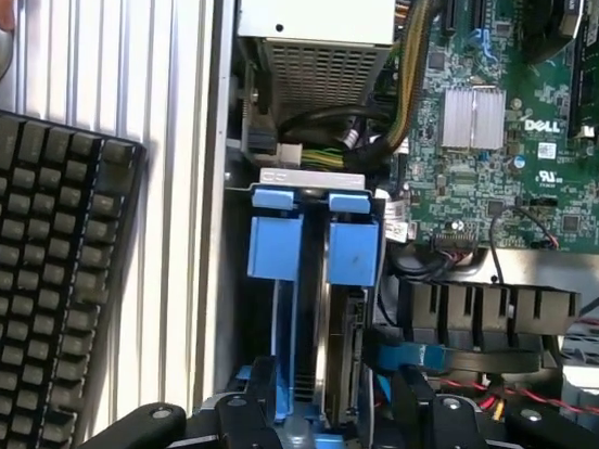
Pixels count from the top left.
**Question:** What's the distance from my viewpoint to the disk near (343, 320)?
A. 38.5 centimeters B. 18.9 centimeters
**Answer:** B. 18.9 centimeters

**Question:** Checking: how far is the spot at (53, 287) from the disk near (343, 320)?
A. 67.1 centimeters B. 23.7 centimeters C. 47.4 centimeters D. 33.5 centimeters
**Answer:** B. 23.7 centimeters

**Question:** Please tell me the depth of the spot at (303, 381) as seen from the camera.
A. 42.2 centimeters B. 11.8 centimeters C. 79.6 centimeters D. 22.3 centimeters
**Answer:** D. 22.3 centimeters

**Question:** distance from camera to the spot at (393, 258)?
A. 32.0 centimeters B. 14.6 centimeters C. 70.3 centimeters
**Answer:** A. 32.0 centimeters

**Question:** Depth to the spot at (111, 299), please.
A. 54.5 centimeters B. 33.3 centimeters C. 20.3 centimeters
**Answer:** B. 33.3 centimeters

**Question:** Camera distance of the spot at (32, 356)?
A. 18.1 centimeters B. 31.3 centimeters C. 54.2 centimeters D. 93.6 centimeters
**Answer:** B. 31.3 centimeters

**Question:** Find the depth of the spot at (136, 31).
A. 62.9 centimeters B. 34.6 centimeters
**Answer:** B. 34.6 centimeters

